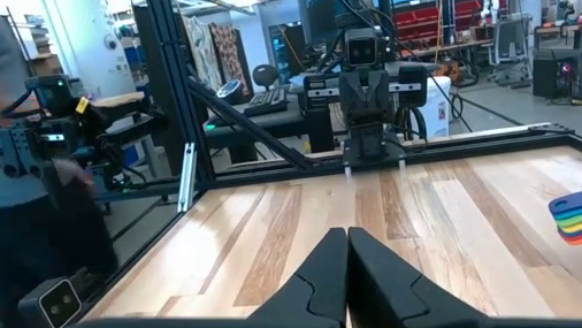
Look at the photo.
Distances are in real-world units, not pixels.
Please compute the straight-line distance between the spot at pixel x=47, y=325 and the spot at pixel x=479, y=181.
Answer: Around 62.2 cm.
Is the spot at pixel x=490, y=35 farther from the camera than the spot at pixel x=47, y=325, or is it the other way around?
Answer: That would be the spot at pixel x=490, y=35.
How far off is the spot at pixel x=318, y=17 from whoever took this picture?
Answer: Close to 130.7 cm.
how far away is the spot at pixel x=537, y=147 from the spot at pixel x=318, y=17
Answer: My estimate is 86.6 cm.
